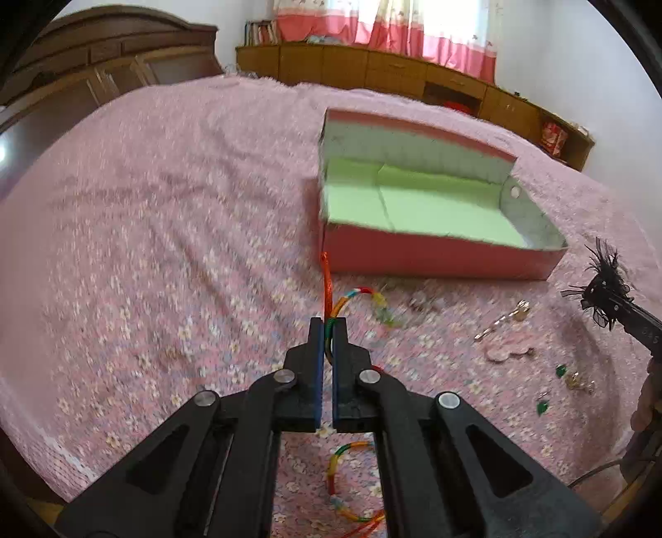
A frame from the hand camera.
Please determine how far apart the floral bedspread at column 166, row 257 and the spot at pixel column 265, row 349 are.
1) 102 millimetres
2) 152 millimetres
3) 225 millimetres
1
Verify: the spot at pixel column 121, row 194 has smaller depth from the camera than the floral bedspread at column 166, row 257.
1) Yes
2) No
2
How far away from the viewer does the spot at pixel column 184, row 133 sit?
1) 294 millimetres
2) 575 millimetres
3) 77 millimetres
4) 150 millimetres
1
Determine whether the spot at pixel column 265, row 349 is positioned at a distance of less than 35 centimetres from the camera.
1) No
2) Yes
2
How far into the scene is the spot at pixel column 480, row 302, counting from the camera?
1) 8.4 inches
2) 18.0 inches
1
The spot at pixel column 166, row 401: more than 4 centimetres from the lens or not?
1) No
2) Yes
2
